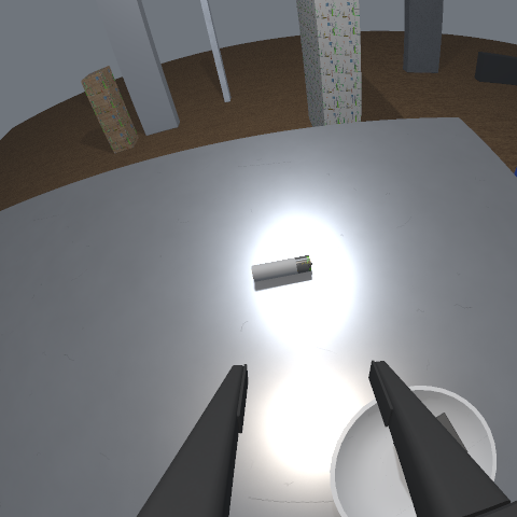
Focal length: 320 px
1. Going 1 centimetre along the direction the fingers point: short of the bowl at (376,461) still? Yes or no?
Yes.
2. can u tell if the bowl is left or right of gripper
right
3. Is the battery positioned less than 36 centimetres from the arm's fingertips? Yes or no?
Yes.
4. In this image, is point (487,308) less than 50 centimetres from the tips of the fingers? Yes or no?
Yes.
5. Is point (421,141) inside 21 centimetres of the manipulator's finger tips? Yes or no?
No.
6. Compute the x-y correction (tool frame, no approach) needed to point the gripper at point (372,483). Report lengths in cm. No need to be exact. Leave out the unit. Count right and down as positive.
(+5, +11)
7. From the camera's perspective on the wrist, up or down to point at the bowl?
down
